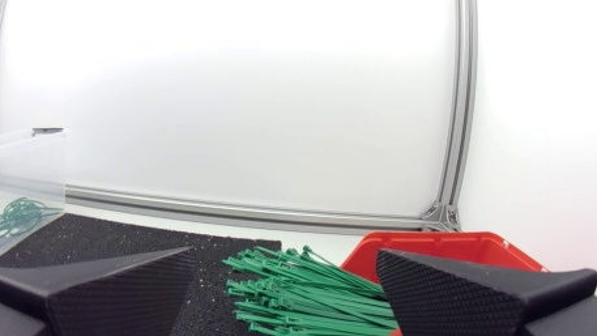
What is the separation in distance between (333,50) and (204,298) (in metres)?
0.51

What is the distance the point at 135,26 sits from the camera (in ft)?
1.78

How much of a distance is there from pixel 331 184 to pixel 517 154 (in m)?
0.39

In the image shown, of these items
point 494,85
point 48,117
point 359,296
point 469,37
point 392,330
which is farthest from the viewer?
point 48,117

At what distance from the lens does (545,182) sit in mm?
340

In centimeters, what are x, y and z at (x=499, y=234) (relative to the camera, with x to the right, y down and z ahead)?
(36.6, 11.7, 44.0)

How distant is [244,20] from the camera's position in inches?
21.87

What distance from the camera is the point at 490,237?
0.32 m

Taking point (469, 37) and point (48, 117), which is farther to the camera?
point (48, 117)

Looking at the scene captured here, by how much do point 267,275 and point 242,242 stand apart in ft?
0.83

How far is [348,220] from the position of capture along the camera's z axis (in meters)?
0.61

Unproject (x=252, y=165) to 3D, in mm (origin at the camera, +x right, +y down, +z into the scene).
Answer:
(-96, -6, 624)

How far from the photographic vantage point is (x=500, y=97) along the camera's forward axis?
1.513ft

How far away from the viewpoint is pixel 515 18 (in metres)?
0.39

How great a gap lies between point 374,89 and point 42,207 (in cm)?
71.9

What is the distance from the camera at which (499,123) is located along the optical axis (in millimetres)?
467

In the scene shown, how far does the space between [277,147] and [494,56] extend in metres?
0.50

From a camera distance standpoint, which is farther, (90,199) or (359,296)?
(90,199)

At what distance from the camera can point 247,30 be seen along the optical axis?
1.840 feet

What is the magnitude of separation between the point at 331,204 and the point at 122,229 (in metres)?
0.44

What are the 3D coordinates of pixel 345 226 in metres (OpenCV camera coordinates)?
(0.100, 0.124, 0.617)

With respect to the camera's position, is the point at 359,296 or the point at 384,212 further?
the point at 384,212

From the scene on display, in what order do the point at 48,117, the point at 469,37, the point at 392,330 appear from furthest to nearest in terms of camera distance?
the point at 48,117 → the point at 469,37 → the point at 392,330
